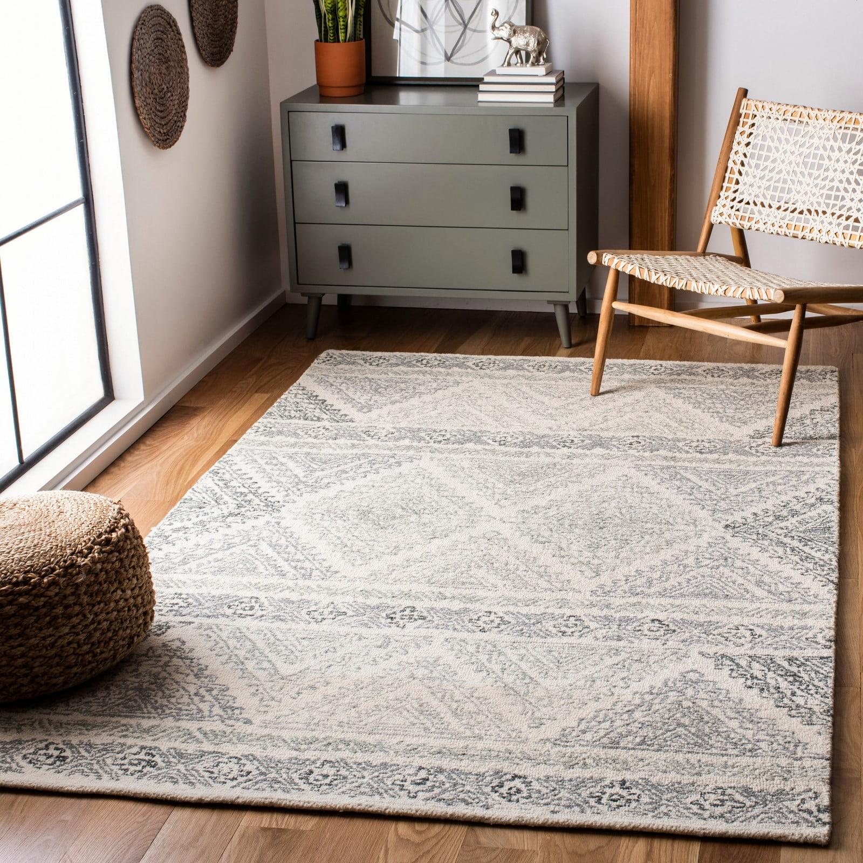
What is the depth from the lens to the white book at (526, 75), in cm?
339.5
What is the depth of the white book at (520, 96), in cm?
339.5
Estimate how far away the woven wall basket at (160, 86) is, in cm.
305.5
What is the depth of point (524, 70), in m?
3.395
